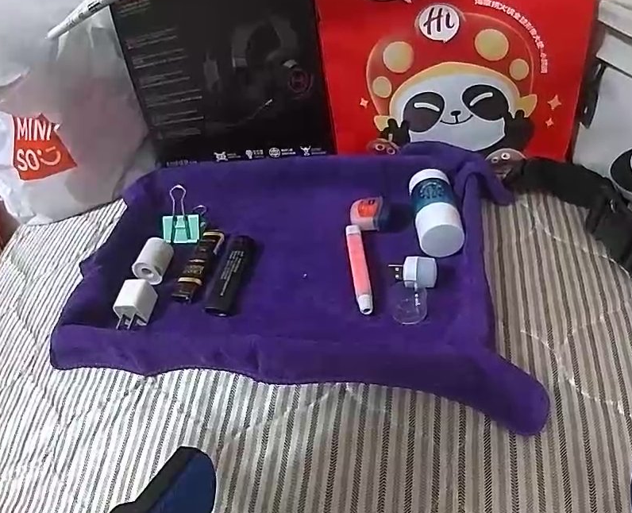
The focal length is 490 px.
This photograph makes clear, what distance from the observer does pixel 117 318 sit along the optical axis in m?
0.405

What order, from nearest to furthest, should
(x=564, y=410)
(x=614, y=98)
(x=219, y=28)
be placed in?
1. (x=564, y=410)
2. (x=614, y=98)
3. (x=219, y=28)

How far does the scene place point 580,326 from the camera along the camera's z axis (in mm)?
313

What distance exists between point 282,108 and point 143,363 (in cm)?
27.2

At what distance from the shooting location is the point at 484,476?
0.254 metres

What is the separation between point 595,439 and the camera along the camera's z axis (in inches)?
9.84

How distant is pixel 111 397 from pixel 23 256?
0.937 ft

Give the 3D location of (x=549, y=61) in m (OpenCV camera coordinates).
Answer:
(0.187, -0.172, 0.358)

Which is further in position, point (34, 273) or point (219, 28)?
point (34, 273)

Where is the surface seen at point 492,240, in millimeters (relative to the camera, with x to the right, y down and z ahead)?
(147, -15, 390)

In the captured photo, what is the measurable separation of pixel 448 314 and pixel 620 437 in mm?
149

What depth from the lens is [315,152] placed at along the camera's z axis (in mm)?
503

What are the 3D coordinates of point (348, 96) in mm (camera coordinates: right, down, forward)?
(25, -146, 431)

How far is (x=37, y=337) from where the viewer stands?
16.72 inches

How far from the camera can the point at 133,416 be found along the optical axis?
13.27 inches

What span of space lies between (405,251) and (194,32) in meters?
0.290

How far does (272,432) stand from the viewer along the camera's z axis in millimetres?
308

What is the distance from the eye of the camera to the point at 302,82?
1.470 ft

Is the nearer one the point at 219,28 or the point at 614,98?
the point at 614,98

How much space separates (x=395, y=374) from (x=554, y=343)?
0.384ft

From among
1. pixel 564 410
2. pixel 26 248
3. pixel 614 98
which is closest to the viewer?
pixel 564 410

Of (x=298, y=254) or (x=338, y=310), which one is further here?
(x=298, y=254)

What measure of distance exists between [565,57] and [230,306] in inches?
13.56
